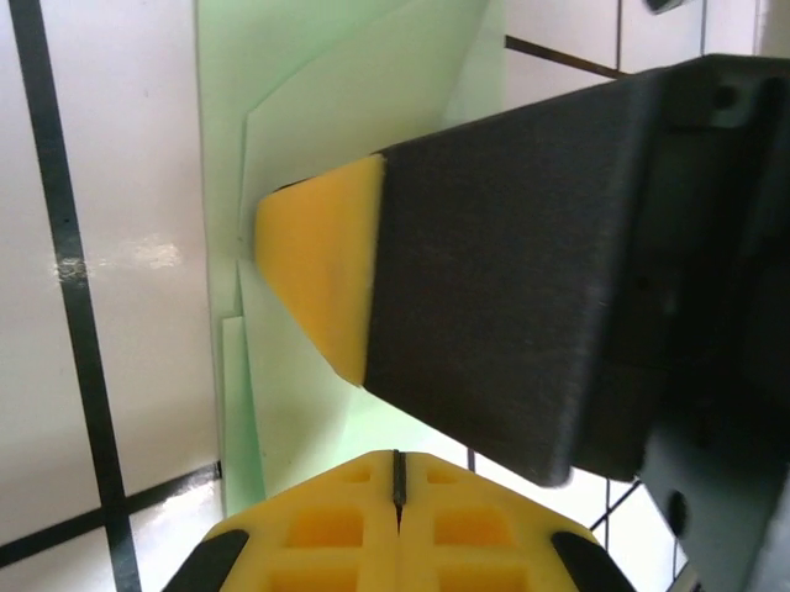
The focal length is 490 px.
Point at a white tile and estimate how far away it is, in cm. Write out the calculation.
Position in the image: (121, 54)
Endpoints: (84, 246), (202, 226)
Size in the image = sqrt((202 - 84)**2 + (246 - 226)**2) = 120 px
True size ~ 2.0 cm
Depth = focal length * true size / size in the image = 490 * 2.0 / 120 = 8.2 cm
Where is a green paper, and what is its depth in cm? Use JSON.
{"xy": [242, 484], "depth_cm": 10.5}
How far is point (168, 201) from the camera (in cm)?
8.9
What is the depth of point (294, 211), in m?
0.083
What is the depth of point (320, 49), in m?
0.107
